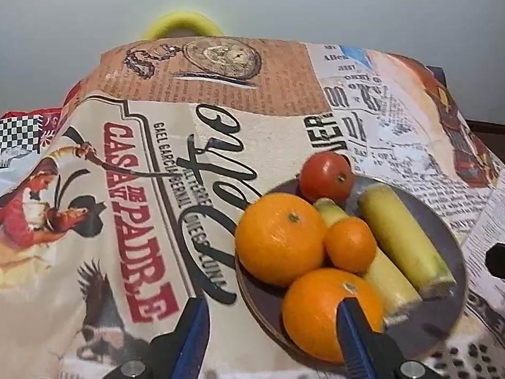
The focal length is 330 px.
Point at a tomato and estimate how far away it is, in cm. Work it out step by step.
Location: (326, 175)
Endpoints: (299, 176), (354, 179)
Span in the image = √((354 − 299)² + (179 − 176)²) = 55 px
Actual span ≈ 4.7 cm
Depth = focal length × actual span / span in the image = 330 × 4.7 / 55 = 28.2 cm
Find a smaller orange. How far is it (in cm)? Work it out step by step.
Location: (349, 240)
Endpoints: (339, 220), (363, 272)
Span in the image = √((363 − 339)² + (272 − 220)²) = 57 px
Actual span ≈ 3.8 cm
Depth = focal length × actual span / span in the image = 330 × 3.8 / 57 = 22.0 cm
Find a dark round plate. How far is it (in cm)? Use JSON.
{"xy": [430, 322], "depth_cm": 22.3}
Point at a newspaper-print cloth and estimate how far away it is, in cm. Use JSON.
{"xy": [57, 282], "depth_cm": 20.4}
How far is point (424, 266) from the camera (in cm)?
22.8
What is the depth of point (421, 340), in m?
0.210
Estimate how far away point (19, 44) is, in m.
0.851
